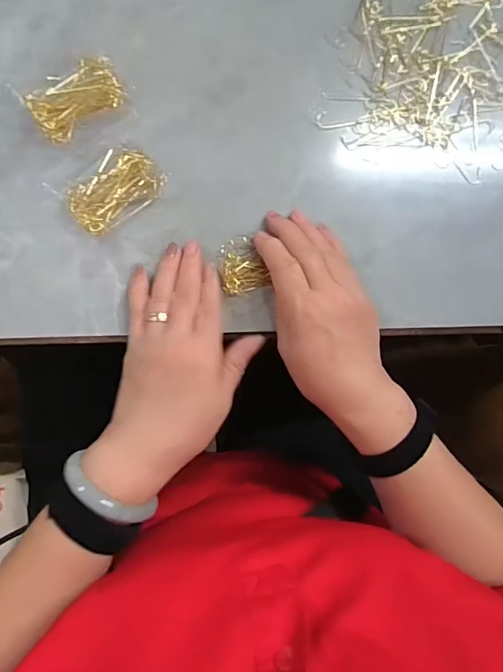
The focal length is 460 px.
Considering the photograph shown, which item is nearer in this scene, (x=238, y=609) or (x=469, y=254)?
(x=238, y=609)

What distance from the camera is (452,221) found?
38.2 centimetres

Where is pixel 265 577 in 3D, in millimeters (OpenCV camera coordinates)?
(8, 135, 258)

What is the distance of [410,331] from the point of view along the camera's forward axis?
0.39 metres

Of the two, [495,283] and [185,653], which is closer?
[185,653]

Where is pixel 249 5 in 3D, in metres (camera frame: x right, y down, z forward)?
(-0.001, -0.268, 0.373)

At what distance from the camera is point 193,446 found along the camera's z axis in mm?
308

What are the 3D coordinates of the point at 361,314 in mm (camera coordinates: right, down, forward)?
(79, -16, 329)

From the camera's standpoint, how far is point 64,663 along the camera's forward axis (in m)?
0.21

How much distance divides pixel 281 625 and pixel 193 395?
0.463 ft

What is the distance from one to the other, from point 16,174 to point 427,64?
0.34m

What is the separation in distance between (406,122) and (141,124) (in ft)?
0.71

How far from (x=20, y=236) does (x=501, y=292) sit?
0.38 m

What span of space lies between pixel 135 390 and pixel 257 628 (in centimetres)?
15.8

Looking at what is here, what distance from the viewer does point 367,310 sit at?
1.098 feet

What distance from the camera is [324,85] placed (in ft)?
1.23

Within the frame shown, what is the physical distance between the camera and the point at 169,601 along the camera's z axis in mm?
246

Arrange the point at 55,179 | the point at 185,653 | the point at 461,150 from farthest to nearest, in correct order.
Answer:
the point at 461,150 > the point at 55,179 > the point at 185,653

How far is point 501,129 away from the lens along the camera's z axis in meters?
0.39

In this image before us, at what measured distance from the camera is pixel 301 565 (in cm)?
26.3

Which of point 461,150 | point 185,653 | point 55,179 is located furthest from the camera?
point 461,150

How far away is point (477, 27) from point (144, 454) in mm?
441

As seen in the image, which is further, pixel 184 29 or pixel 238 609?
pixel 184 29
